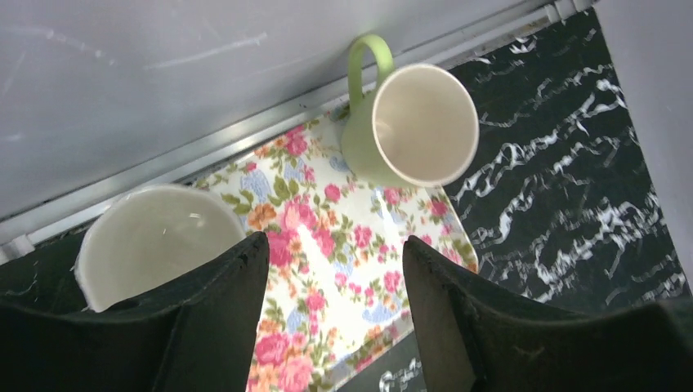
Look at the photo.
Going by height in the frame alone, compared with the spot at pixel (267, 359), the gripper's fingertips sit higher.
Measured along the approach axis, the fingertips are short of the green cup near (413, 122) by 16 centimeters.
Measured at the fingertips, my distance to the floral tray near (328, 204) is 17 centimeters.
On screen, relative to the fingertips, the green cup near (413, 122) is higher.
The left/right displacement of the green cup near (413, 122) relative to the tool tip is 6 centimeters to the right.
